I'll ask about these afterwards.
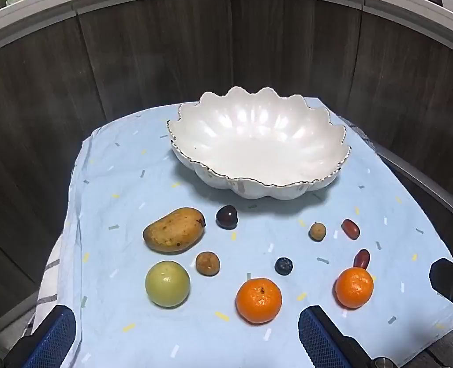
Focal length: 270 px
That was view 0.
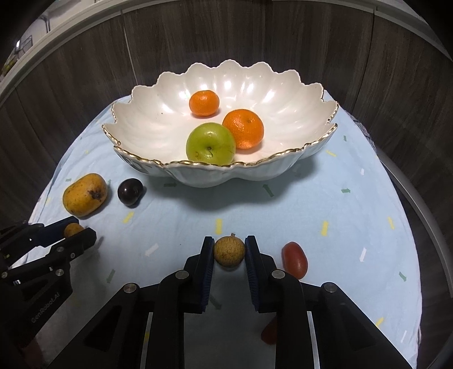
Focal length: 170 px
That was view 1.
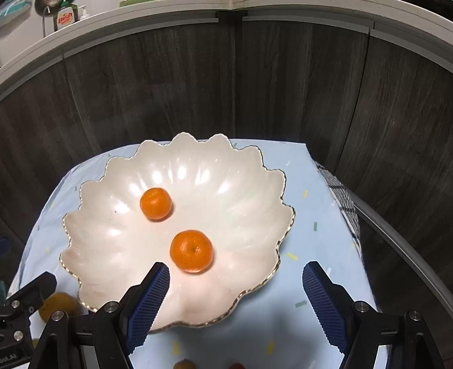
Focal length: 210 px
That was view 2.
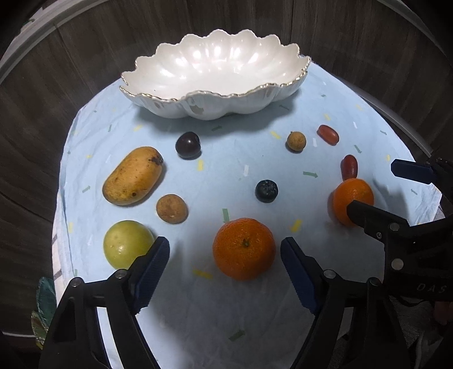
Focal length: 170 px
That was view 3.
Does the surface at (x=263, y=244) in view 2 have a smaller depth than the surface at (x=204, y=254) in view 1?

no

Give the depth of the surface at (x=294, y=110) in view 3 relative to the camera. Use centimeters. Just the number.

21.1

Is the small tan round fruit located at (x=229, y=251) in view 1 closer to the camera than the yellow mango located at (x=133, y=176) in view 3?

yes

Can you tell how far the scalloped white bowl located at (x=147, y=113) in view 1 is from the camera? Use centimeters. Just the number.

22.6

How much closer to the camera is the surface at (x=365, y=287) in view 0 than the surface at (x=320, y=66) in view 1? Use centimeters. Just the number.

6.9

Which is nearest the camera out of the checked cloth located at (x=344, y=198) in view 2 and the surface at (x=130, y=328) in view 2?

surface at (x=130, y=328) in view 2

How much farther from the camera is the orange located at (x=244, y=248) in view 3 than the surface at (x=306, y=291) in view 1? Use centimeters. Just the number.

4.1

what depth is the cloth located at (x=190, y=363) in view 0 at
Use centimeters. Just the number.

21.5

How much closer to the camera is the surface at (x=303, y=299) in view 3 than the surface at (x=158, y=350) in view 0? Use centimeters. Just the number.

15.5

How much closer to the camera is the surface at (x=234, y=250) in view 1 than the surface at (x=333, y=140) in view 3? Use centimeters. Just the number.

6.7

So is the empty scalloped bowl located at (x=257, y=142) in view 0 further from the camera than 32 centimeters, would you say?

yes

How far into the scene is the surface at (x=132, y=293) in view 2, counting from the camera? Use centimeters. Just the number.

7.6

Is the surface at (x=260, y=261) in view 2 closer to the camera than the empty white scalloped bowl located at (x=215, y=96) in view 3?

no

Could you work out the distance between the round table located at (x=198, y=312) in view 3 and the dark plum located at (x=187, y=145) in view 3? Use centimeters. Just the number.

16.0

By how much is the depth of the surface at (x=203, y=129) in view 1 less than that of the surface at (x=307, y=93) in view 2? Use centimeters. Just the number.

23.0

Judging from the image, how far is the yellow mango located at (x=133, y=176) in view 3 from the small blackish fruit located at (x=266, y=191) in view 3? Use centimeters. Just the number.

12.4

